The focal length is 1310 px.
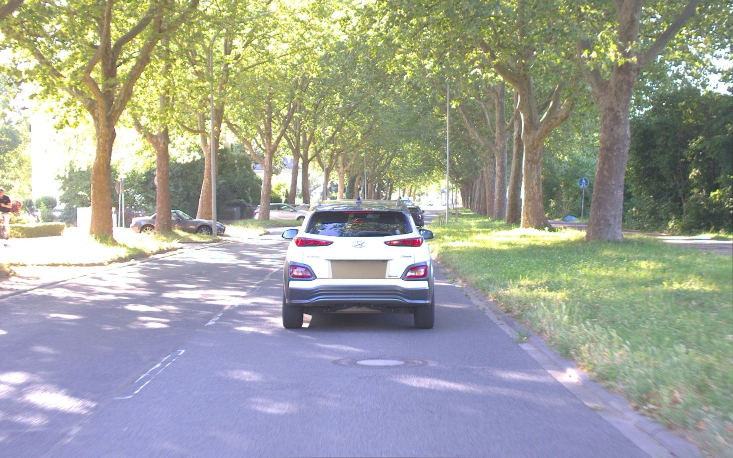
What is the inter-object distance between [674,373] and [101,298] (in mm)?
12734

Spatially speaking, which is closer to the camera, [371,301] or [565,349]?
[565,349]

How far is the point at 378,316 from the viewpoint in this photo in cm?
1542

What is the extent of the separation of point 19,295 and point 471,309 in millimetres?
7458

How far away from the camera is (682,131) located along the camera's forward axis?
54.2 metres

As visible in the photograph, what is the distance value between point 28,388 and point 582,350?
515 cm

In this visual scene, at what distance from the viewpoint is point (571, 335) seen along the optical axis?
13075 mm

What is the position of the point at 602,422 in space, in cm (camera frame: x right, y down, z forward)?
(169, 139, 928)

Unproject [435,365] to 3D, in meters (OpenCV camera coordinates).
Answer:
(0.68, 1.34, 12.49)

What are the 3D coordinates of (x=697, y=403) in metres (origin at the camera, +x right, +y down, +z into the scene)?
(2.32, 1.24, 9.11)

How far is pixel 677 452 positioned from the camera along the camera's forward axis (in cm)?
807

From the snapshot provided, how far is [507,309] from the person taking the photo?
1817 cm

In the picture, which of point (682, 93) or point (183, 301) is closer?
point (183, 301)

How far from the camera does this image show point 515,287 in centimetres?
2074

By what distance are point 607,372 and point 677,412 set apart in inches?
77.8

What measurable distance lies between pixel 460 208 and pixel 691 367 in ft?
208

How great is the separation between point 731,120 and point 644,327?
32.2m

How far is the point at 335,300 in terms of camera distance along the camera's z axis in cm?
1455

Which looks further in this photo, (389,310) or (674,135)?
(674,135)

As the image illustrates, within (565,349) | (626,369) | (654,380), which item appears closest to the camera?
(654,380)

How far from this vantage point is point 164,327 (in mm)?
15959

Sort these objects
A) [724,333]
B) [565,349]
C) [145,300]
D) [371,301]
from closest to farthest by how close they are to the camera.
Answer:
[724,333], [565,349], [371,301], [145,300]

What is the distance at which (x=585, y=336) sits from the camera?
13.5 m
